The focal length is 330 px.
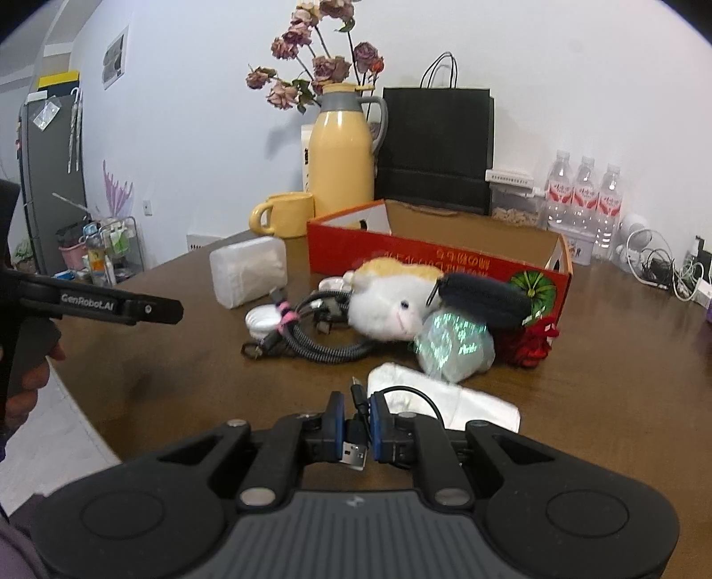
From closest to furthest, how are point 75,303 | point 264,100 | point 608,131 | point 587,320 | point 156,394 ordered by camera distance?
point 75,303, point 156,394, point 587,320, point 608,131, point 264,100

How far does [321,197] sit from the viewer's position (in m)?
0.634

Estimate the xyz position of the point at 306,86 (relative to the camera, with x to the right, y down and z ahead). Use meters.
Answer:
(-0.128, -0.593, 0.677)

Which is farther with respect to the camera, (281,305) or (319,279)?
(319,279)

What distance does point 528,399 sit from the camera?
23.3 centimetres

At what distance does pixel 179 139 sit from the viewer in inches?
43.60

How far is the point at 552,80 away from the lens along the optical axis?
504mm

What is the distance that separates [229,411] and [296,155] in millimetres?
902

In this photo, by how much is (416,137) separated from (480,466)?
0.723 m

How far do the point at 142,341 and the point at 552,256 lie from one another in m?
0.583

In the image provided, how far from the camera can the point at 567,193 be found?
576 mm

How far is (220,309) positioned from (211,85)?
111.2 cm

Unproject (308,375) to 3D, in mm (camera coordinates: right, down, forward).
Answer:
(-39, 44, 261)

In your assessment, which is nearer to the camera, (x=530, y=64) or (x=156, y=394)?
(x=156, y=394)

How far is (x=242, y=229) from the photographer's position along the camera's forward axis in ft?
3.761

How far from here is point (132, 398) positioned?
0.735ft

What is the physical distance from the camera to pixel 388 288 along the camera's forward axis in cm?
25.3

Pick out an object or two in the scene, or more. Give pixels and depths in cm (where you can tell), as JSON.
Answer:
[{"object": "white round lid", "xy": [263, 321], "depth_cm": 30.3}, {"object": "black fuzzy pouch", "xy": [485, 299], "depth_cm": 21.6}, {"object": "iridescent clear bag", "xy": [454, 343]}, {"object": "white crumpled packet", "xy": [472, 401], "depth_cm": 21.6}, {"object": "short black USB cable", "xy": [356, 439]}, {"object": "yellow mug", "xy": [285, 216], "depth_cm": 59.9}]
